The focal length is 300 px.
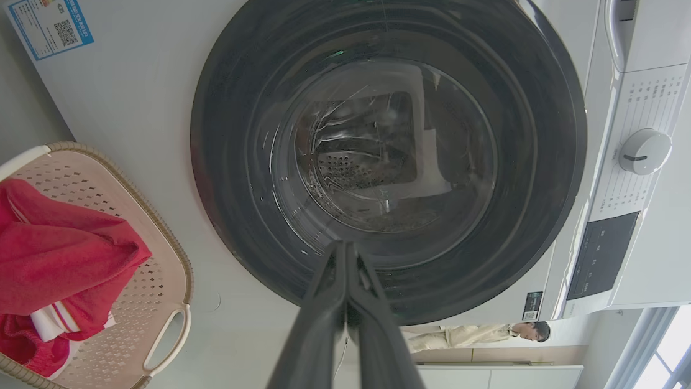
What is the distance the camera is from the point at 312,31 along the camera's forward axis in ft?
1.044

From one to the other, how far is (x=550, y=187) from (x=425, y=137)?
0.157 m

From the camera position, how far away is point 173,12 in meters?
0.328

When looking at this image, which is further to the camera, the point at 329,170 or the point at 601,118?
the point at 329,170

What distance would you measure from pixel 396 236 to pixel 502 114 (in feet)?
0.728

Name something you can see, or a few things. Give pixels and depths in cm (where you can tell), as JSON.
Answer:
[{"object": "person", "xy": [487, 334]}, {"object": "clothes", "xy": [40, 249], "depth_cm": 29.6}, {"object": "door", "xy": [233, 168], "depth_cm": 37.8}, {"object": "basket", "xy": [168, 255], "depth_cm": 43.0}]

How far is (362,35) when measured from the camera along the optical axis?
12.88 inches

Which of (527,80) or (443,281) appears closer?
(527,80)

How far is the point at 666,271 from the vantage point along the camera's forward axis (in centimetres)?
43.0

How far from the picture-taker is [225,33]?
0.310 metres

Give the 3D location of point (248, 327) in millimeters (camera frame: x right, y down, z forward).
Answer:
(-173, 235, 519)

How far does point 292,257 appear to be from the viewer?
1.466 ft

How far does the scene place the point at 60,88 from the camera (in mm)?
361

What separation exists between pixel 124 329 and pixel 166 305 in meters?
0.063

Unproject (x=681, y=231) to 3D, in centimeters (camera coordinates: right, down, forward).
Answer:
(47.7, 5.0, 40.1)

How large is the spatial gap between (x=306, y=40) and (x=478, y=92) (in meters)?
0.192

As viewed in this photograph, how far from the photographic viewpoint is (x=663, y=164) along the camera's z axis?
35.9 centimetres
